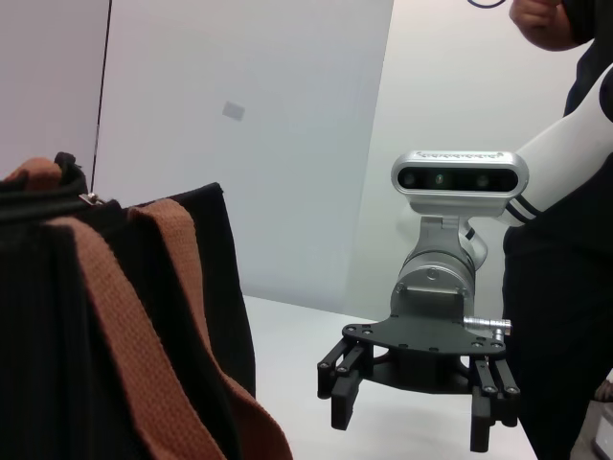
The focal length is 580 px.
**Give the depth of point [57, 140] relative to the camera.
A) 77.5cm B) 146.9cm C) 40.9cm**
A) 77.5cm

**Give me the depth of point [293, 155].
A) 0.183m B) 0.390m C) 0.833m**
C) 0.833m

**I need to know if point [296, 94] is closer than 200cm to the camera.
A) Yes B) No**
A) Yes

